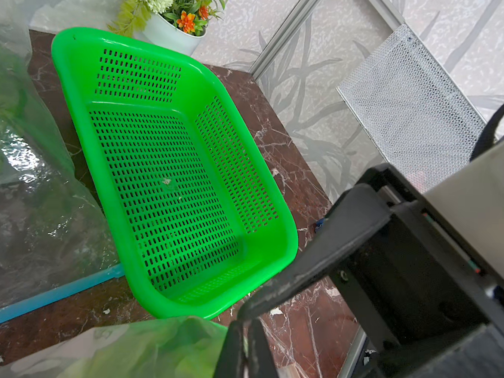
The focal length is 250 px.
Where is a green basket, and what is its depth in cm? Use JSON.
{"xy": [202, 225], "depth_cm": 41.0}
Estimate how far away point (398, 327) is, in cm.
13.0
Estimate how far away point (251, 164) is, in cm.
44.1
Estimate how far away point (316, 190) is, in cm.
73.2
